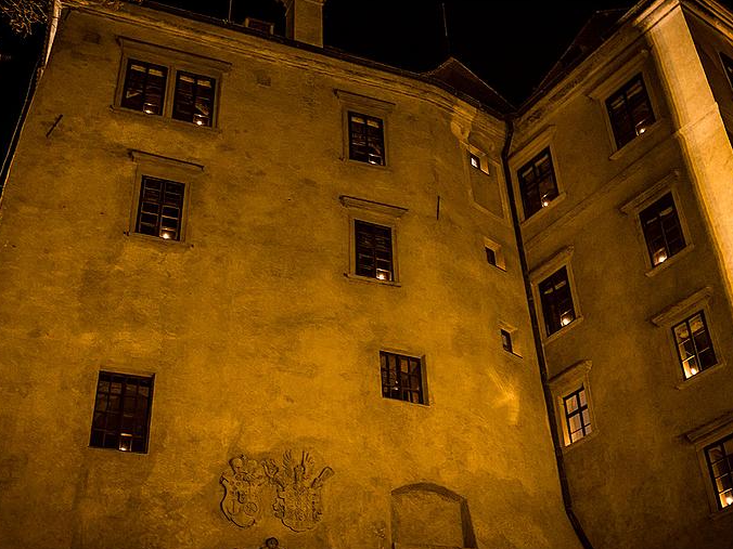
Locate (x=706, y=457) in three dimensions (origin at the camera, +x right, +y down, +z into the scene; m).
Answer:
(7.56, 4.07, 20.95)

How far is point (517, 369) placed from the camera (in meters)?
25.2

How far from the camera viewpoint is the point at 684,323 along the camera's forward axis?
73.9 ft

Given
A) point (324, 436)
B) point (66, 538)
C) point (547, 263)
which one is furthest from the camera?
point (547, 263)

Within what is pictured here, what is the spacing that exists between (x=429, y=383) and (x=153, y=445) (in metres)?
6.90

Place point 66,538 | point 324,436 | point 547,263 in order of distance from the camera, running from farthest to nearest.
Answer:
point 547,263 > point 324,436 > point 66,538

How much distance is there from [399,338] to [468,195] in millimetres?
6117

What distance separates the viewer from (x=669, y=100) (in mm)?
24920

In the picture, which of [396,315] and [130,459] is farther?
[396,315]

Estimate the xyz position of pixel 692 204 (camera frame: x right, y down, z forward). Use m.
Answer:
(8.08, -1.75, 23.32)

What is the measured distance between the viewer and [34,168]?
2239 centimetres

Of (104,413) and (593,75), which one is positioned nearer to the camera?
(104,413)

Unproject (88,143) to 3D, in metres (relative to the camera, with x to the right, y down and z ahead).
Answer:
(-6.83, -3.22, 23.40)

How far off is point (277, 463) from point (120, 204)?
738 centimetres

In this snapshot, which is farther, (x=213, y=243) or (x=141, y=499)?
(x=213, y=243)

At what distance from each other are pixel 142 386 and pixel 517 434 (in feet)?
30.9

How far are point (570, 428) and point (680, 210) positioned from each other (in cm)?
624

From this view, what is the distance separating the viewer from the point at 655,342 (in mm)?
22924

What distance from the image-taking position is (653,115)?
25.4m

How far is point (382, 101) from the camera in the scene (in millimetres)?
28088

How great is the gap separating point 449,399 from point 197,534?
7.10 meters

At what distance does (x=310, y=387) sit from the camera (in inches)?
858

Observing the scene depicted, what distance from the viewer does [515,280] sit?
27.1m
